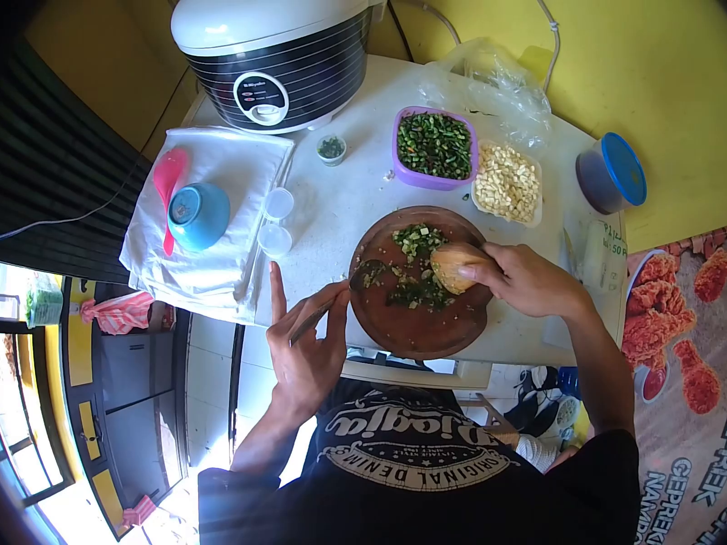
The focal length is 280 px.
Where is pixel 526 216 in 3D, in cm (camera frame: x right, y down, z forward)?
(24.0, -8.3, 35.5)

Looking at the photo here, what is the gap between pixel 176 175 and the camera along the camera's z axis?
0.343 meters

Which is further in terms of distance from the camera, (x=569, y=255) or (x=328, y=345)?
(x=569, y=255)

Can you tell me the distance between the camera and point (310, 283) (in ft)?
1.194

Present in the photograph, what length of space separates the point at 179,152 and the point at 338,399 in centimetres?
48.9

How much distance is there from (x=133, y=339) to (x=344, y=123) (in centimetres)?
106.3

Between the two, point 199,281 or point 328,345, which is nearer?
point 328,345

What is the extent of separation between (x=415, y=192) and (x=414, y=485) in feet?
1.169

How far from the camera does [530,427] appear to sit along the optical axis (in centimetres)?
122.9

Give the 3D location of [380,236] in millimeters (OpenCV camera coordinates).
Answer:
(21, -45, 352)

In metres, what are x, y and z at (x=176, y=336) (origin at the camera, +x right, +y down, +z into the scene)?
(-0.888, 0.304, 1.082)

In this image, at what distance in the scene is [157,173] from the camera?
1.136 ft

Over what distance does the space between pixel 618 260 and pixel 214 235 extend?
644 millimetres

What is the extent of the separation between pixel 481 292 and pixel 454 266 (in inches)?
3.14

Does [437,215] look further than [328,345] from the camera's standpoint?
Yes

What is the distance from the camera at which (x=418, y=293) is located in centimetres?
34.9

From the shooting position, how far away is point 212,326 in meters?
1.354

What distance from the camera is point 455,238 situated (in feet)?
1.167

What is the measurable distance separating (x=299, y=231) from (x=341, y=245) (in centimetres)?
6.1

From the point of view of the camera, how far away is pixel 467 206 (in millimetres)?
385

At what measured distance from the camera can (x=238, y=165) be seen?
0.366 meters
